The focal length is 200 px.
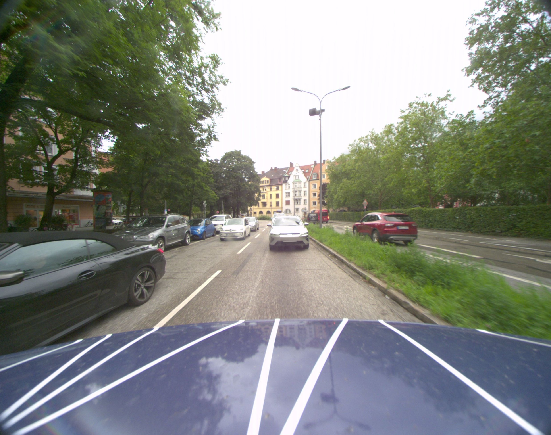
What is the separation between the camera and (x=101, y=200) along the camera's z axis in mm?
18773

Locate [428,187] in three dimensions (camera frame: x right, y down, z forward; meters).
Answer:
(17.53, -3.46, 22.85)

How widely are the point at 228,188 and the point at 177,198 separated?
882 inches

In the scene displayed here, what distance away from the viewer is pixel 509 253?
27.8 feet

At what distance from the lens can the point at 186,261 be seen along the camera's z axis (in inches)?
307

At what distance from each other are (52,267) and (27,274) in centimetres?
22

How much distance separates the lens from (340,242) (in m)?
9.65

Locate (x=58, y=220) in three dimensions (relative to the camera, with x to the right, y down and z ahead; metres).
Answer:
(-25.77, 0.39, 24.20)

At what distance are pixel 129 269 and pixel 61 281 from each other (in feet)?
2.79

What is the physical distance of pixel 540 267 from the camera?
20.9ft

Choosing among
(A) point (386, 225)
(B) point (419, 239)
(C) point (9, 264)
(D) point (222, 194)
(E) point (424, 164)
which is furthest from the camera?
(D) point (222, 194)

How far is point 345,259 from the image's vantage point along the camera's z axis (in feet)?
21.4

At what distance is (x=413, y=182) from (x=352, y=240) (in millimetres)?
21397

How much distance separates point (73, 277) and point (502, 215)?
18619 millimetres

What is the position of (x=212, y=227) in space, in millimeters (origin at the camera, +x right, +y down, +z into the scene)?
(-4843, 782, 15615)

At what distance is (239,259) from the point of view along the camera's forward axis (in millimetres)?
7847

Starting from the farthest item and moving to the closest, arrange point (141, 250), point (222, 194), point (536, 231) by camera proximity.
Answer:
point (222, 194)
point (536, 231)
point (141, 250)

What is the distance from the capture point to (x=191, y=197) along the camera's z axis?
83.8 ft

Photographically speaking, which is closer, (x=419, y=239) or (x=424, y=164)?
(x=419, y=239)

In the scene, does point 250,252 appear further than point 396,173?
No

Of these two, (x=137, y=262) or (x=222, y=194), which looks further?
(x=222, y=194)

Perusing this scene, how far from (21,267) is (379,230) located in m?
10.7

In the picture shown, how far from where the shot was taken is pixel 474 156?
1205cm
